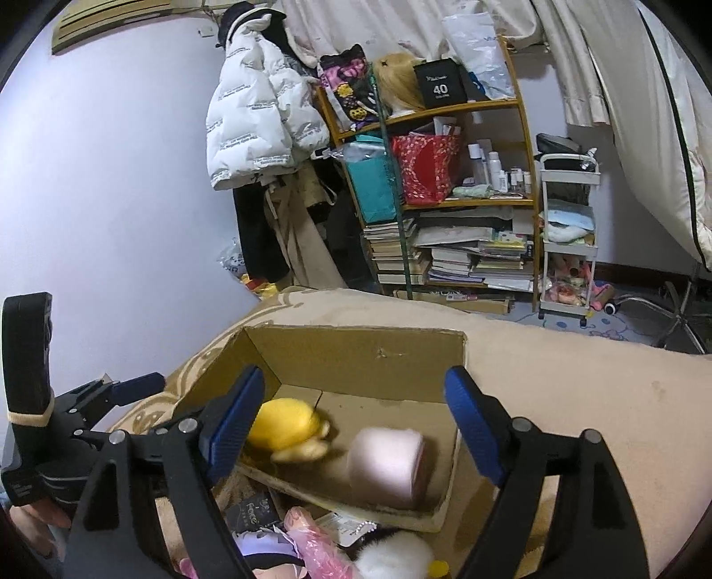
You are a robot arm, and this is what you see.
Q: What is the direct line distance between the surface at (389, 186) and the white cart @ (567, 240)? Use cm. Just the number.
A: 63.3
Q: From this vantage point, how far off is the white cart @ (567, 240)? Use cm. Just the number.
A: 65.2
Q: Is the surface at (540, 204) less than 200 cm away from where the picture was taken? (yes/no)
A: yes
